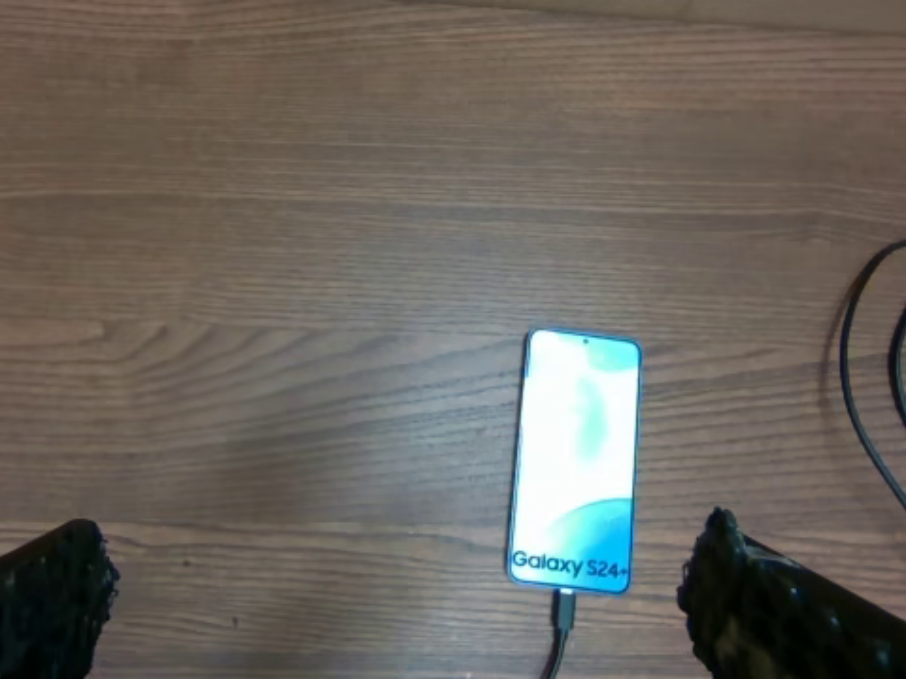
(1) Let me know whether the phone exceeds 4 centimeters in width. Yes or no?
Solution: yes
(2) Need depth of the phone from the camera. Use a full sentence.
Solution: The phone is at a depth of 39.3 centimeters.
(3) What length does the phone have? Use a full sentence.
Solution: The true length of the phone, not its pixel size, is 15.6 centimeters.
